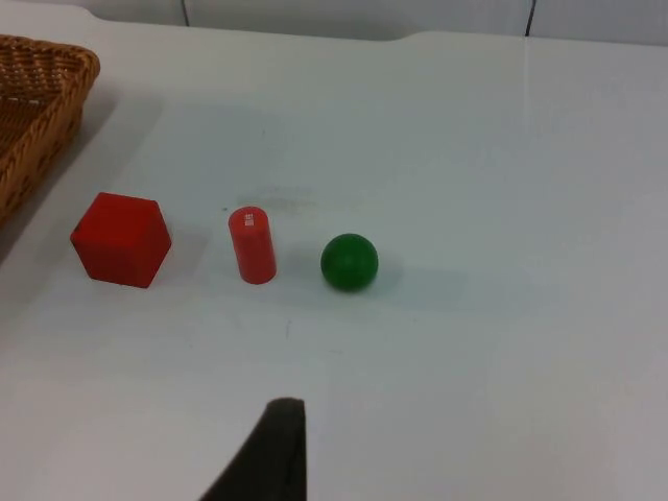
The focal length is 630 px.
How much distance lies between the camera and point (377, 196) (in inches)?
21.66

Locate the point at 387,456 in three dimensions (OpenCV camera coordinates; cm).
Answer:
(3.4, 11.7, 39.8)

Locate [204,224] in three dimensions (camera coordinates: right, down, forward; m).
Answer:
(-0.108, -0.037, 0.531)

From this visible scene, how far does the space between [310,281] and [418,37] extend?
1.196 feet

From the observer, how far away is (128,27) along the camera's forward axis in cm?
73.0

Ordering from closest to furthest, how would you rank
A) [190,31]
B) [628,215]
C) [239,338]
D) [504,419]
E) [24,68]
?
[504,419]
[239,338]
[628,215]
[24,68]
[190,31]

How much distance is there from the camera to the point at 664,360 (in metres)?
0.441

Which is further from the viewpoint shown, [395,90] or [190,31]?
[190,31]

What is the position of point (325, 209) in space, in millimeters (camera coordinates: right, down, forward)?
(-7, -51, 541)

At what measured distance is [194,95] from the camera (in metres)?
0.646

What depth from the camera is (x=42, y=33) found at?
722 millimetres

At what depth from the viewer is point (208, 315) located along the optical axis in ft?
1.545

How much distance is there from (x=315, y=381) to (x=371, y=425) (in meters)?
0.049

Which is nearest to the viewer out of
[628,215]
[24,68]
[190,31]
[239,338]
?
[239,338]

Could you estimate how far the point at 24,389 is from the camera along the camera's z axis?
0.433 metres

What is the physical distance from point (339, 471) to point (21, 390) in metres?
0.222

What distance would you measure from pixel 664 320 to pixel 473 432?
6.77 inches

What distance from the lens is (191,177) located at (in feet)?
1.861

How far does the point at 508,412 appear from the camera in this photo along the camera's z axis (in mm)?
416

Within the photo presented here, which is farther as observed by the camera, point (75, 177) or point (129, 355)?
point (75, 177)

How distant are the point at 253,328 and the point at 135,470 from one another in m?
0.123

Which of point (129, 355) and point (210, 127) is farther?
point (210, 127)

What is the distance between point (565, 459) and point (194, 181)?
1.217 ft
